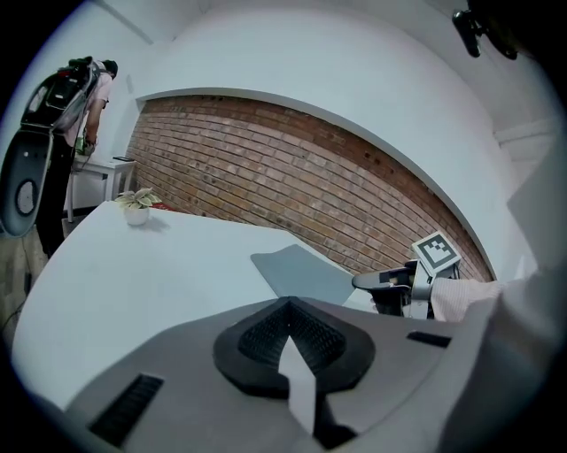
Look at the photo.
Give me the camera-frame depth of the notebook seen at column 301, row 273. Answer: 351 mm
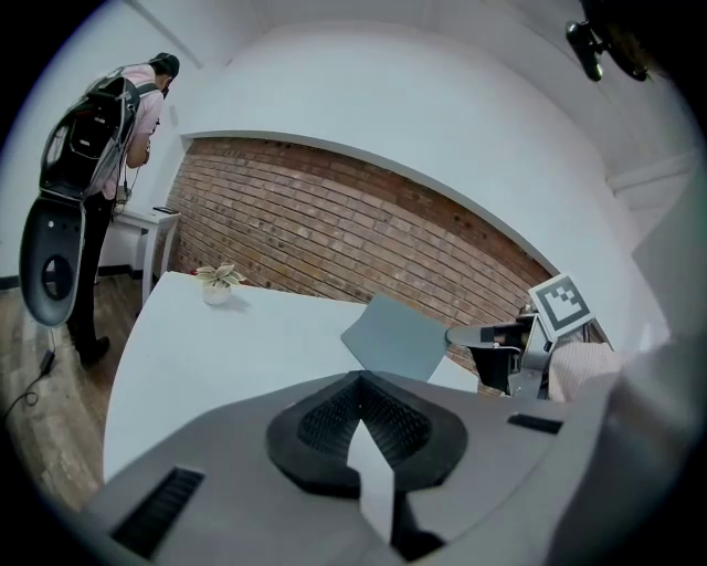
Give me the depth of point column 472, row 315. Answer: 813 mm
